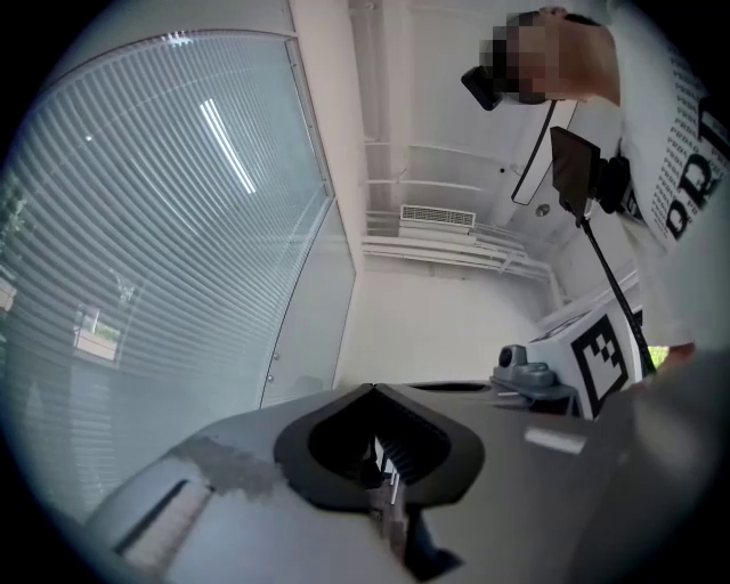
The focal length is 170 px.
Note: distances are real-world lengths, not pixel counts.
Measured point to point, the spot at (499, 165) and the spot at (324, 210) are 227 cm apart.
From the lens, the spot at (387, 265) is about 268 cm away.
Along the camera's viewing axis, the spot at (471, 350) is 201 cm out.
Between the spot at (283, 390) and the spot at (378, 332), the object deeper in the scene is the spot at (378, 332).
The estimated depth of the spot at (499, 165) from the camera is 157 cm.
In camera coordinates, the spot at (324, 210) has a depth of 119 cm.
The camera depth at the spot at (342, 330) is 200 cm.
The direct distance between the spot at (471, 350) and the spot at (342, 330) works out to 170 cm.
